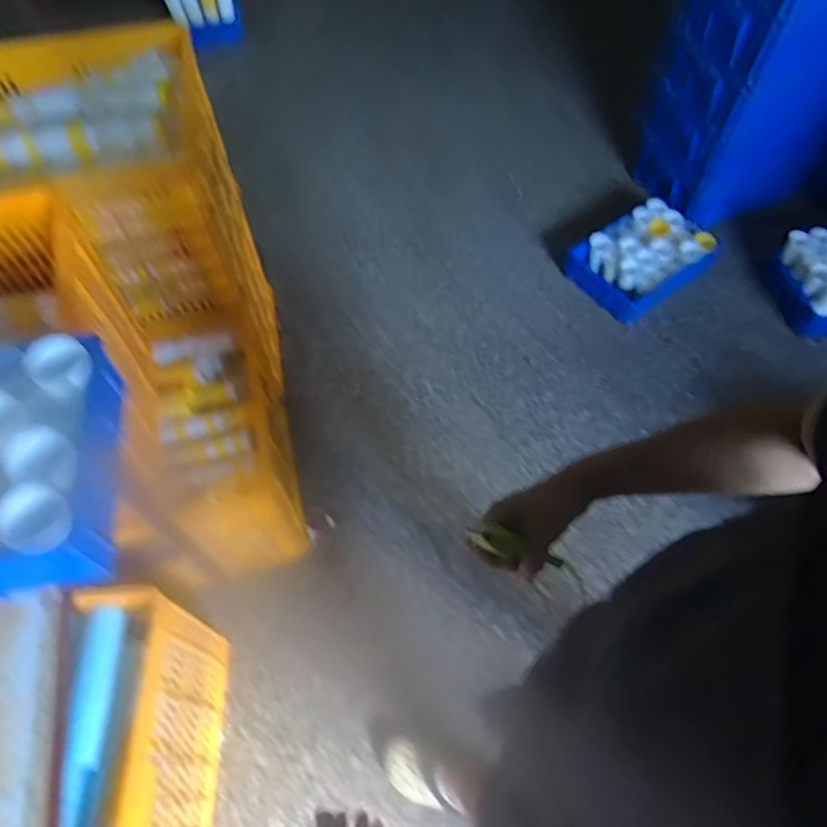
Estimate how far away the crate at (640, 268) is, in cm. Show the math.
Edges: (588, 294), (690, 221)
Physical size: about 36.4 cm
Apparent size = sqrt((690 - 588)^2 + (294 - 221)^2) = 125 px
Focal length: about 600 px
Depth = focal length * physical size / apparent size = 600 * 36.4 / 125 = 174.7 cm
